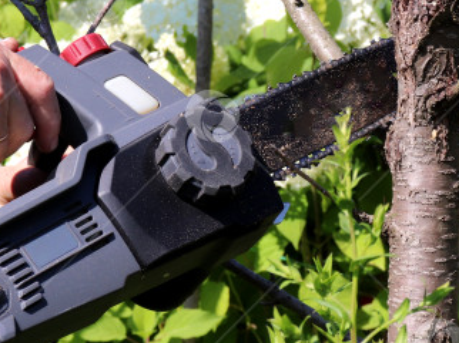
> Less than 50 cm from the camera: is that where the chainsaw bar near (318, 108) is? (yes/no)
No
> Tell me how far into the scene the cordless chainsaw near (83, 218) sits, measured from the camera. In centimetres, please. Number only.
98.0
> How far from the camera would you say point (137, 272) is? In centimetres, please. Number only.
97.6
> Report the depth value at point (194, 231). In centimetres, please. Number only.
97.7
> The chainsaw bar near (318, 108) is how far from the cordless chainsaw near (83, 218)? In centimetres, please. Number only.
17.7
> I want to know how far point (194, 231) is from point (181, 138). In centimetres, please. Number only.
6.0
